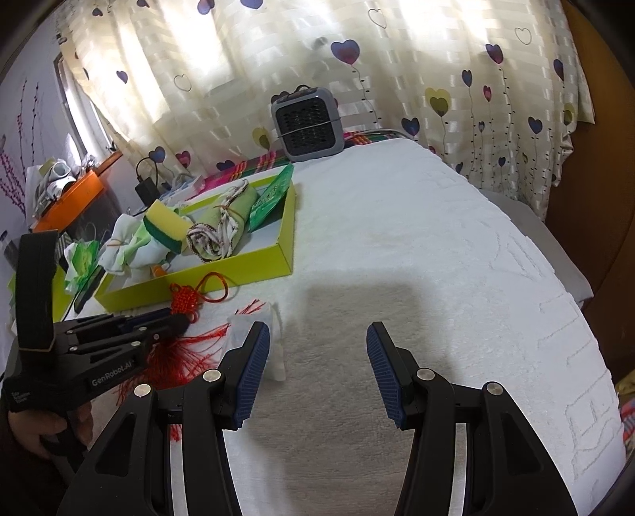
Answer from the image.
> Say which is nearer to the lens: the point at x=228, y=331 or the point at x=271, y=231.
the point at x=228, y=331
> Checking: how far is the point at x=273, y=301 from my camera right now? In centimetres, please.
19.0 centimeters
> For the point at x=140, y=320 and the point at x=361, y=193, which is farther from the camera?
the point at x=361, y=193
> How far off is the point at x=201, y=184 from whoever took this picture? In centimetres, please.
52.2 centimeters
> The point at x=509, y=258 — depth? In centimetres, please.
15.1 centimeters
